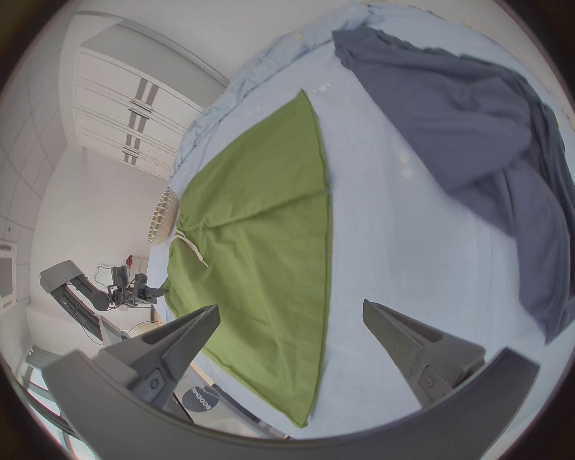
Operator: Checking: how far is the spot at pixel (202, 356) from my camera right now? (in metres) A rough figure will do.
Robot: about 0.24 metres
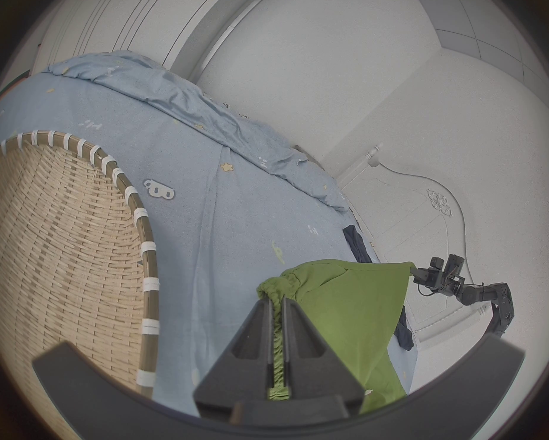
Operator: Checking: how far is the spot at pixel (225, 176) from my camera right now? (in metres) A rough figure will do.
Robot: about 0.33 metres
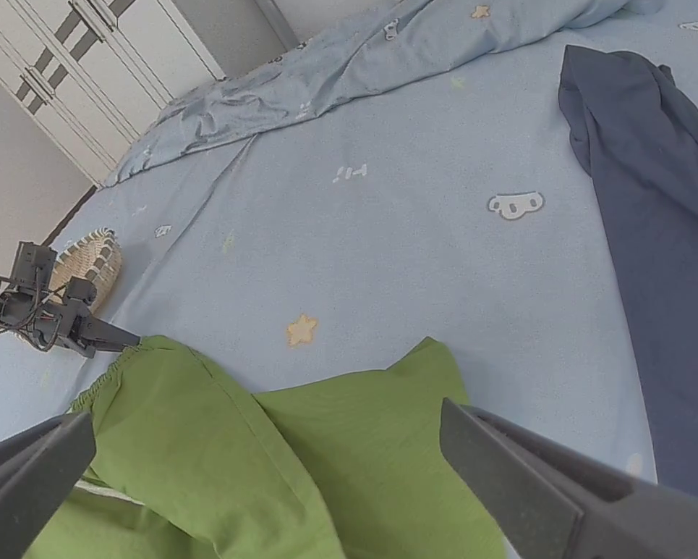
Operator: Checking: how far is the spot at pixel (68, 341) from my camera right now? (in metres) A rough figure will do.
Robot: about 0.38 metres
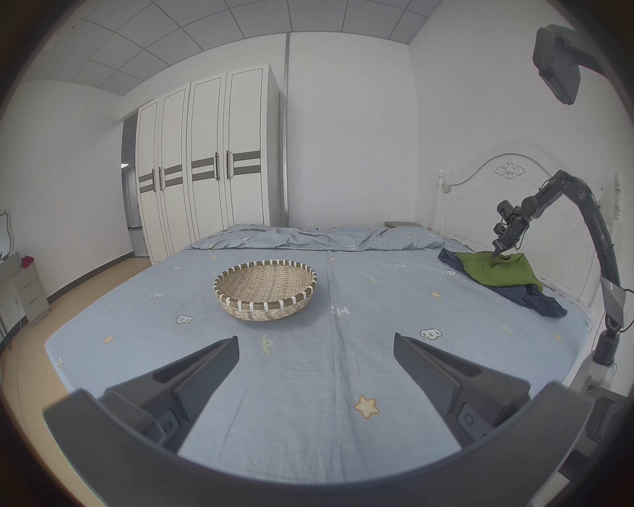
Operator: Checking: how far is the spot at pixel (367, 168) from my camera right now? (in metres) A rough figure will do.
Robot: about 1.75 metres
